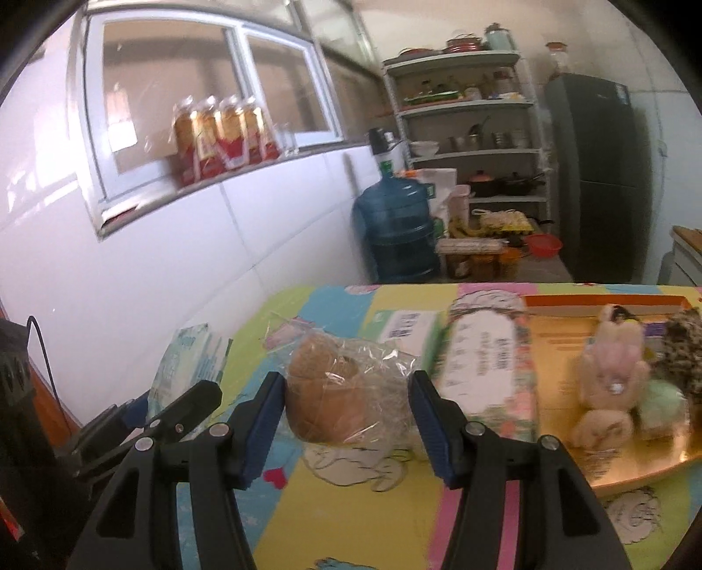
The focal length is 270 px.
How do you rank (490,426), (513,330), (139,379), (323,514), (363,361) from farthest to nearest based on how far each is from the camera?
1. (139,379)
2. (513,330)
3. (323,514)
4. (490,426)
5. (363,361)

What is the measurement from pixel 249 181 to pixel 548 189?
5.991 feet

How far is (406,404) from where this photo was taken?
104 millimetres

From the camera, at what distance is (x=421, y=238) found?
0.933 metres

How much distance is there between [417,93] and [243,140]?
1837 mm

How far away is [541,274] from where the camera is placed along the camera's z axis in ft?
2.636

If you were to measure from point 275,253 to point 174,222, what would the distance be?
0.259m

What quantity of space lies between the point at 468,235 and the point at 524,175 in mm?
1066

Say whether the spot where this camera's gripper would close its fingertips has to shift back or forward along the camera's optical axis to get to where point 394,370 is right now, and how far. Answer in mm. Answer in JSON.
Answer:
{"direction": "back", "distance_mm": 23}

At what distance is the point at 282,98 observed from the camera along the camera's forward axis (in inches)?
28.55

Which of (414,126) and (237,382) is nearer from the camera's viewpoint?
(237,382)

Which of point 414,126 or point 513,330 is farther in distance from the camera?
point 414,126

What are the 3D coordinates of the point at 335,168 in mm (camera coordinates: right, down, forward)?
(-42, -470, 832)

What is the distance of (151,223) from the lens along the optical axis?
322 millimetres

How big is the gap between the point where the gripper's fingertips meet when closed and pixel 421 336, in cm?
10.2

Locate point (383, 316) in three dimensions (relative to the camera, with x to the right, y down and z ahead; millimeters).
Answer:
(34, 10, 258)

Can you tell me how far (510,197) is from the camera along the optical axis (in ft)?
4.928

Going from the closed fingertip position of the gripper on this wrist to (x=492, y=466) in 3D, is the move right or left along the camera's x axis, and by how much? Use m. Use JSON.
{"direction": "right", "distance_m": 0.039}

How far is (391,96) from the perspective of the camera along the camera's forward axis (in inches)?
54.02

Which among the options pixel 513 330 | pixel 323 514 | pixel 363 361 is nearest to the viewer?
pixel 363 361

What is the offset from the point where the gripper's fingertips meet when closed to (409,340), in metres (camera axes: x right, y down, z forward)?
(0.048, -0.009, 0.083)

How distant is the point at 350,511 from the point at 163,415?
0.501 ft

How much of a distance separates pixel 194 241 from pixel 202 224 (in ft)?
0.123

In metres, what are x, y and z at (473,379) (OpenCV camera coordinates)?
(0.088, 0.051, 0.171)

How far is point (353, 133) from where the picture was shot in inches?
47.07

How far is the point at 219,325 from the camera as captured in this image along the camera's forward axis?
447 mm

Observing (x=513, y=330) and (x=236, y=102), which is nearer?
(x=513, y=330)
